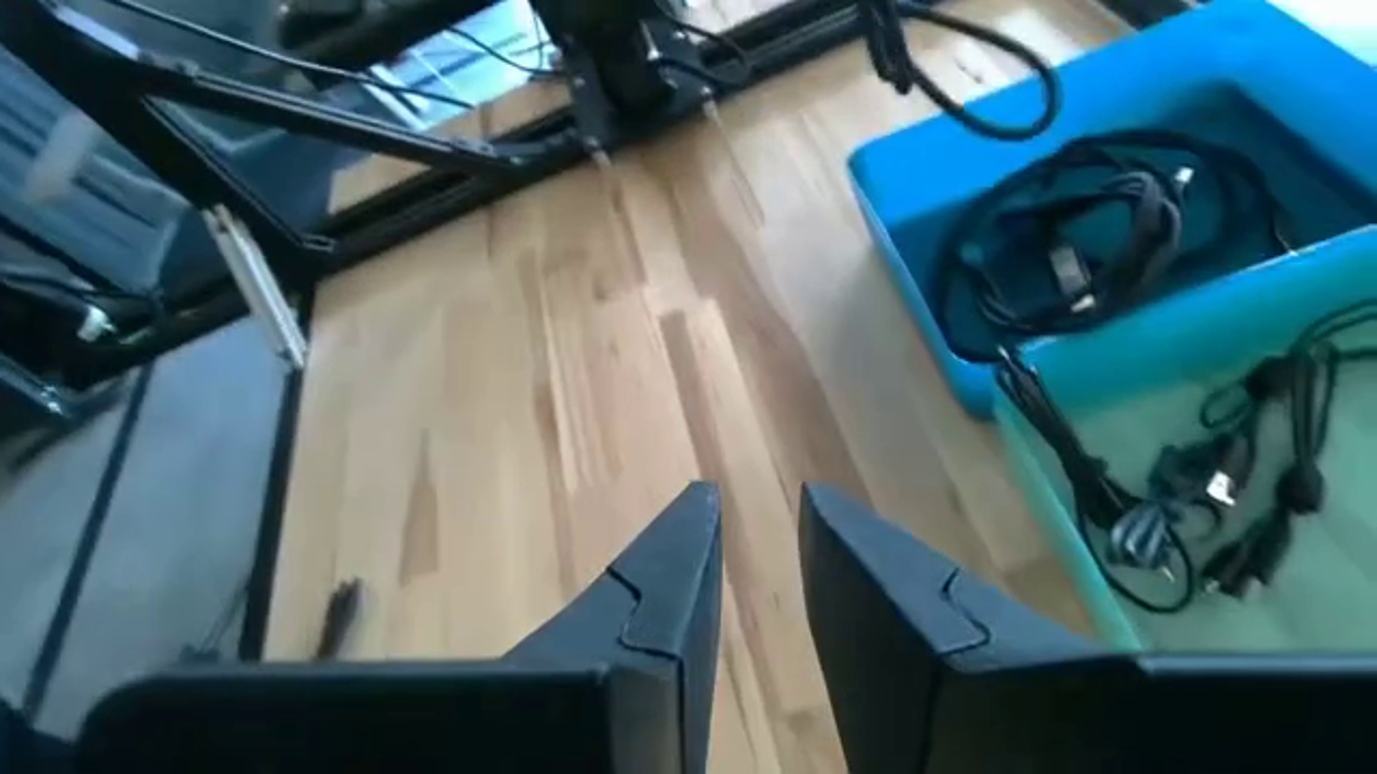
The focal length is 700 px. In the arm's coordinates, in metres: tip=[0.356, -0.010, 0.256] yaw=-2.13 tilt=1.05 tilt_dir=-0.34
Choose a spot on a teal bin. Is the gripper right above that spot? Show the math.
Teal bin: pixel (1205, 495)
Going straight down, the gripper lands at: (933, 771)
Offset right in the picture ≈ 0.146 m
Offset up in the picture ≈ 0.104 m
Picture right, in the arm's axes = (cos(yaw), sin(yaw)) = (cos(-2.13), sin(-2.13)) = (-0.531, -0.848)
Picture up, in the arm's axes = (-sin(yaw), cos(yaw)) = (0.848, -0.531)
Move = offset right × picture right + offset up × picture up = 0.146 × (-0.531, -0.848) + 0.104 × (0.848, -0.531) = (0.011, -0.179) m
New position = tip + move = (0.356, -0.010) + (0.011, -0.179) = (0.367, -0.189) m
Length of the move = √(0.011² + (-0.179)²) = 0.179 m
Lined up (within 0.02 m)? 0.179 ≥ 0.02, so no
